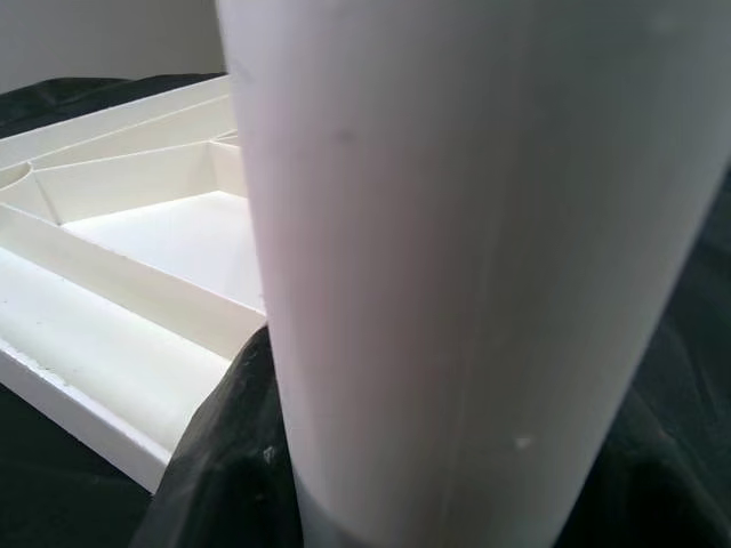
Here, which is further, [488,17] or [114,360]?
[114,360]

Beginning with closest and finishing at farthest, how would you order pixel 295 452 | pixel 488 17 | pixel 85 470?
pixel 488 17
pixel 295 452
pixel 85 470

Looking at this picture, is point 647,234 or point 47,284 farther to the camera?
point 47,284

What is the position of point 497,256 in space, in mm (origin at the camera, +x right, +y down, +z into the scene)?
(14, -1, 51)

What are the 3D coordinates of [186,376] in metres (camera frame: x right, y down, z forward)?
(-0.060, 0.036, 0.154)

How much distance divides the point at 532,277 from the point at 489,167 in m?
0.014

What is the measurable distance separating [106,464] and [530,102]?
155 mm

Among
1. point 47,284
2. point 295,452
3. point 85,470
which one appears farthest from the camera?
point 47,284

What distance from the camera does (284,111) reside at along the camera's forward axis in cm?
5.2

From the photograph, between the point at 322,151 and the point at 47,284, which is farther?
the point at 47,284

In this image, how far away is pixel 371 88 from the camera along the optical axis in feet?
0.150

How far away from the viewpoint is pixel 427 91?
0.044 m

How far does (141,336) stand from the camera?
16.9cm

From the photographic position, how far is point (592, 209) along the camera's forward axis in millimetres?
49

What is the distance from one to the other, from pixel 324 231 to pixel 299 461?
0.102 feet

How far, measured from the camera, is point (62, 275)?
0.652ft

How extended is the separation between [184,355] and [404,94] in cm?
14.3

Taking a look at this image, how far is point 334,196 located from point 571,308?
1.23 inches

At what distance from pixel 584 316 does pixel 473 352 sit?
14mm

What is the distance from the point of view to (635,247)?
0.055 metres

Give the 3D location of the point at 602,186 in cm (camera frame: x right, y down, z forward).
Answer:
(2.5, -0.8, 4.8)

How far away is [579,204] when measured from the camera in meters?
0.048

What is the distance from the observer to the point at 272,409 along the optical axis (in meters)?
0.061
